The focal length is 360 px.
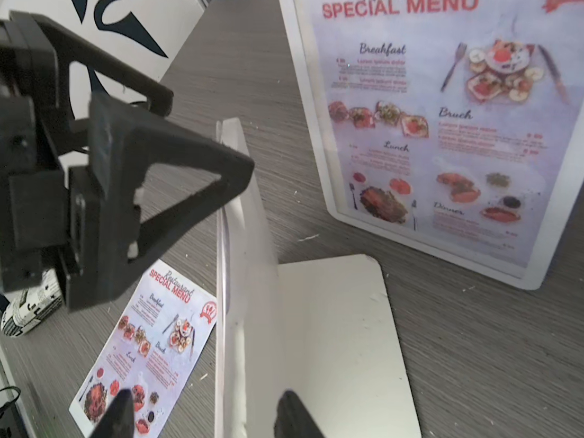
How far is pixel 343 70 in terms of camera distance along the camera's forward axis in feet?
0.80

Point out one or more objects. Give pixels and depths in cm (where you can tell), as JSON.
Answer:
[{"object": "loose special menu", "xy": [151, 361], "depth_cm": 39.7}, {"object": "white menu holder", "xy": [246, 323]}]

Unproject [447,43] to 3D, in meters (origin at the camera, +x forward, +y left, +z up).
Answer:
(0.200, -0.077, 0.084)

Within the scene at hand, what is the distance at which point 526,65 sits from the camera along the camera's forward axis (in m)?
0.19

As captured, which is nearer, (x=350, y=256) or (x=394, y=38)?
(x=394, y=38)

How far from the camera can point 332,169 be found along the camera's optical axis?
0.32 meters

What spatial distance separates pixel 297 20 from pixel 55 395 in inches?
20.03

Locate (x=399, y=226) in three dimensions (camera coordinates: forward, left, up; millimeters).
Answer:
(329, -86, -6)

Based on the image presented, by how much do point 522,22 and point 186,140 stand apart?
159 mm

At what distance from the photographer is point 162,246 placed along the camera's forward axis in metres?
0.14

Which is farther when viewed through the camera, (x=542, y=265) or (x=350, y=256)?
(x=350, y=256)

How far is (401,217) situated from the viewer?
318mm

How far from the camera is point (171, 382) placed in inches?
14.85

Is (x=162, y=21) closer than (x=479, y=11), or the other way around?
(x=479, y=11)

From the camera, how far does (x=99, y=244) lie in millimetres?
104

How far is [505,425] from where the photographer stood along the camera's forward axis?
0.28 metres

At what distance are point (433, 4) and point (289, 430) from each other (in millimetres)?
192
